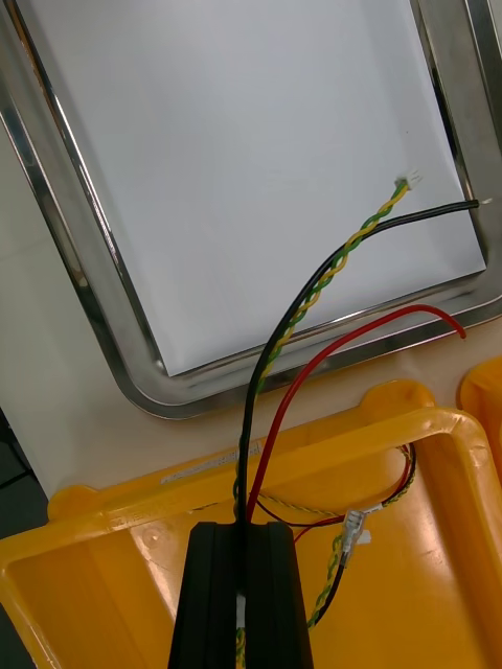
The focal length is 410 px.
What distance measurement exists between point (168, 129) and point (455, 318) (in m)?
0.204

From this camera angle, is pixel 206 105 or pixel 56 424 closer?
pixel 206 105

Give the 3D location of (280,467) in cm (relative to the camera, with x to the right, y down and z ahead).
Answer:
(2.1, 7.1, 22.0)

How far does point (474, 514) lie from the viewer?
22.3 cm

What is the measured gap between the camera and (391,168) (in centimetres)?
24.4

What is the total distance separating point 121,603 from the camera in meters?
0.330

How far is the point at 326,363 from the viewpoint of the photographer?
248mm

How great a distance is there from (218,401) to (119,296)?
91mm

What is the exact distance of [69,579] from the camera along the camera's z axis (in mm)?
296

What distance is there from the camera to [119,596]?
1.081ft

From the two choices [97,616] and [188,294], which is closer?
[188,294]

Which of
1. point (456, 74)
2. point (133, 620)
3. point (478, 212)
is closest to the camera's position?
point (456, 74)

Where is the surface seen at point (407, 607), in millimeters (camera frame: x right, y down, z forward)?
(125, 207, 308)

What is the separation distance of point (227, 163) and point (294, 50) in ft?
0.238

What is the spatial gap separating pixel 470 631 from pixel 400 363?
0.719ft

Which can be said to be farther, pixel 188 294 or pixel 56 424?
pixel 56 424

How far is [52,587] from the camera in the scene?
0.921ft

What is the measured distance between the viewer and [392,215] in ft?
0.818

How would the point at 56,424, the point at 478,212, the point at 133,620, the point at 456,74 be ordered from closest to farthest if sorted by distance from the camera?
the point at 456,74
the point at 478,212
the point at 56,424
the point at 133,620

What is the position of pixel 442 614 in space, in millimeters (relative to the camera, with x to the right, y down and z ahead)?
(151, 211, 307)

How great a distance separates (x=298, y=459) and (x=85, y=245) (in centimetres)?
17.6

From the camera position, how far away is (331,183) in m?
0.248

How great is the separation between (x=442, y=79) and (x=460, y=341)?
6.07 inches
